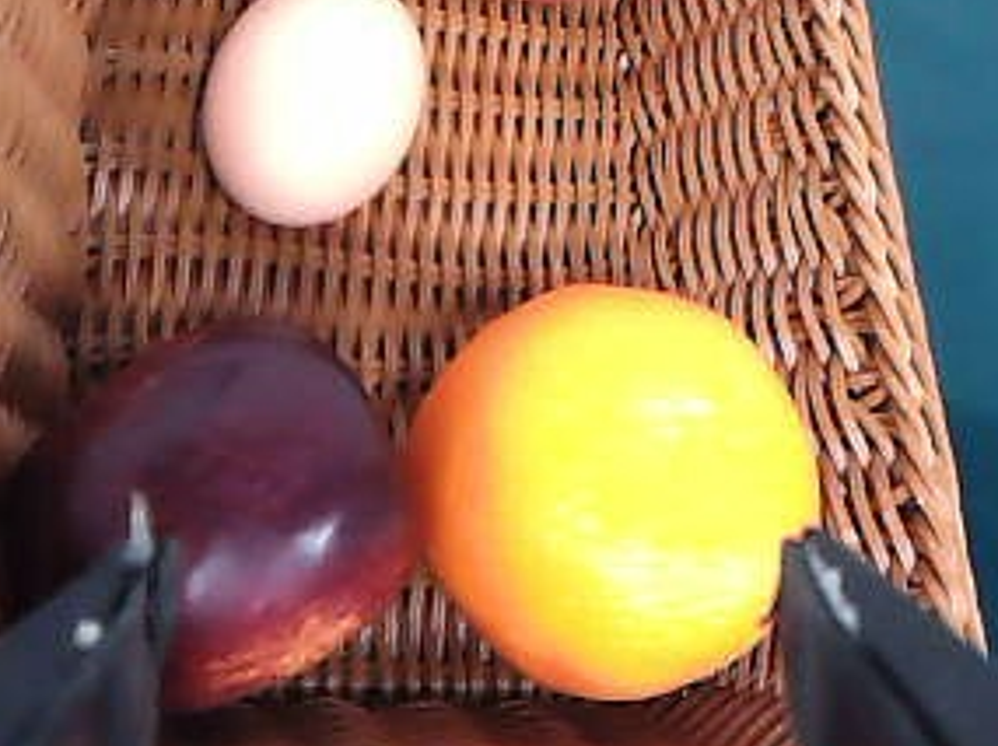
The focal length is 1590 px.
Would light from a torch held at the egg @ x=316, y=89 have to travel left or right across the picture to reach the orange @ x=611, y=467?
right
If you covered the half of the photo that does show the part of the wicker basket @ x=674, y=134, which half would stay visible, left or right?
left
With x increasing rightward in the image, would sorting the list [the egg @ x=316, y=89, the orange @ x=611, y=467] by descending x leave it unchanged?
no
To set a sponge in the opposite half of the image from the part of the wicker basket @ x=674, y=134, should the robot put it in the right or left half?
left
